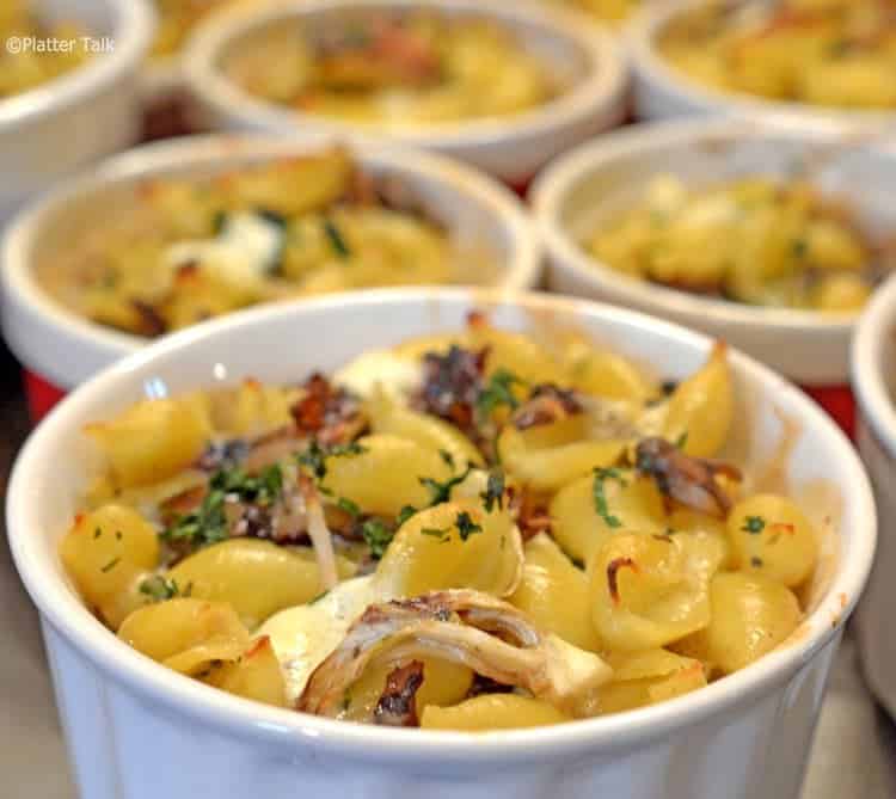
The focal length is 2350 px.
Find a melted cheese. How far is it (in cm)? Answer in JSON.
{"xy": [315, 630], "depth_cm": 24.3}
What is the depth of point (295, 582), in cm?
25.3
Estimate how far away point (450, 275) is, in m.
0.352
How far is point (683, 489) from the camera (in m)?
0.263
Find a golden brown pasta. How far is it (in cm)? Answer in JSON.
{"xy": [442, 535], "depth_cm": 24.4}
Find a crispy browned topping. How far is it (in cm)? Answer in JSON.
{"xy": [686, 475], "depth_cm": 26.3}
